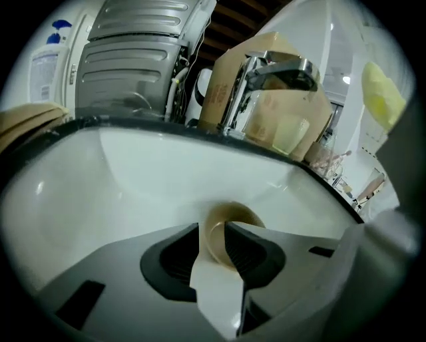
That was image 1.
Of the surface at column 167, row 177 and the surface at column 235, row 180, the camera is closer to the surface at column 167, row 177.
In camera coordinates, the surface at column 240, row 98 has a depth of 0.151 meters.
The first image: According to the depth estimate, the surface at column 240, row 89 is 0.143 meters from the camera.
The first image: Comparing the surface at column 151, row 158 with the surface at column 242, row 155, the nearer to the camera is the surface at column 151, row 158.
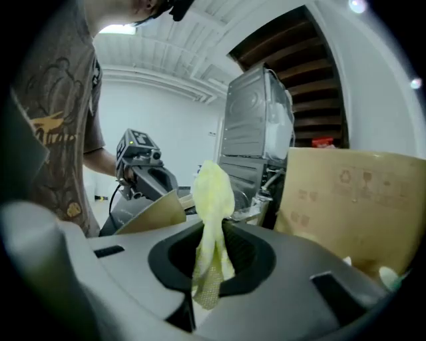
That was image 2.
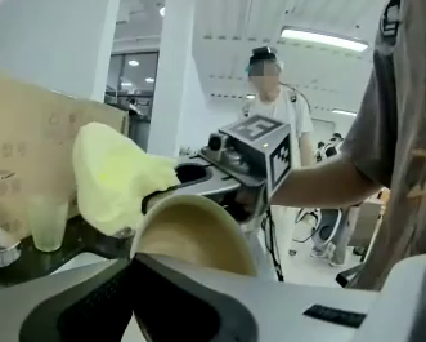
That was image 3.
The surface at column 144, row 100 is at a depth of 4.017 meters.
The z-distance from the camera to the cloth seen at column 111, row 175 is 0.122 meters.
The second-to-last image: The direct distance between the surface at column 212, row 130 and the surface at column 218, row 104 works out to 0.783 meters.
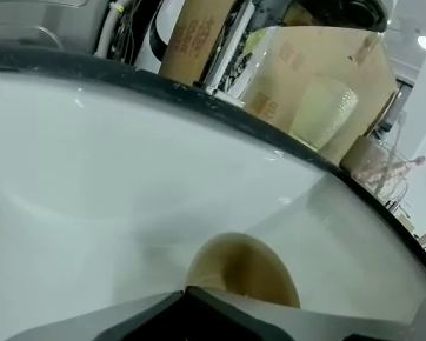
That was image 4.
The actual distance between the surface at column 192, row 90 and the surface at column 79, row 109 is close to 0.071 meters.
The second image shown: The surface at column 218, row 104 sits 2.448 meters from the camera.
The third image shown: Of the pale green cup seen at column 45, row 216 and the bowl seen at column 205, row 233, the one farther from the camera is the pale green cup.
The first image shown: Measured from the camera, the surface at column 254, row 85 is 0.135 meters away.
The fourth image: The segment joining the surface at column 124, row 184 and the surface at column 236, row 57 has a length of 0.156 meters.
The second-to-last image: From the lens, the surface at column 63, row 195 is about 0.396 meters away.
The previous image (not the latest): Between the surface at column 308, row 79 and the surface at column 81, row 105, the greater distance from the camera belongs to the surface at column 308, row 79.
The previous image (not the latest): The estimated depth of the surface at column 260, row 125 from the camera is 0.251 meters.
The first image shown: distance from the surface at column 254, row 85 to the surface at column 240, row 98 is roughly 0.035 meters
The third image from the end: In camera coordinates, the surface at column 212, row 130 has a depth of 2.498 meters.
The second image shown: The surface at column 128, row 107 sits 1.469 meters from the camera.
